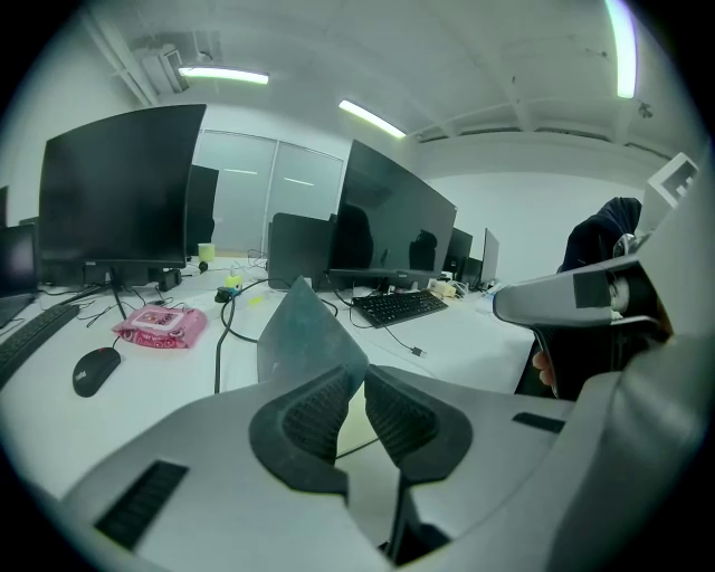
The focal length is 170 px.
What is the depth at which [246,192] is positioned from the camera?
227.2 centimetres

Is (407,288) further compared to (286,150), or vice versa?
(286,150)

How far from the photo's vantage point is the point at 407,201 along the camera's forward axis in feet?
1.759

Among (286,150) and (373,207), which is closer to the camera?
(373,207)

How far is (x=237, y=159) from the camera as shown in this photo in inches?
79.51

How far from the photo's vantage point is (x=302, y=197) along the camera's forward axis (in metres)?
2.771

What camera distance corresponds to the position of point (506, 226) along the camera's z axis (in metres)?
2.200

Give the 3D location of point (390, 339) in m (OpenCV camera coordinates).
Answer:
(0.083, 0.138, 0.391)

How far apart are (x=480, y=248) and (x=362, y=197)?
307.0 centimetres

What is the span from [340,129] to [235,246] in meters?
2.967

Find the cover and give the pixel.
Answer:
[299, 336]

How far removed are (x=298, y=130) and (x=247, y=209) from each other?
169.7 centimetres

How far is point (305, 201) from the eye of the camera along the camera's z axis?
2826 millimetres

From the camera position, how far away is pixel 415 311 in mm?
551

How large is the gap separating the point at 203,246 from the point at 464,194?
12.868 ft

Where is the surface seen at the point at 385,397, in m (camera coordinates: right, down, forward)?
(0.017, 0.065, 0.083)

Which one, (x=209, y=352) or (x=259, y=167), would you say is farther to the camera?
(x=259, y=167)

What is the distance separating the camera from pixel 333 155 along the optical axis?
9.221 feet
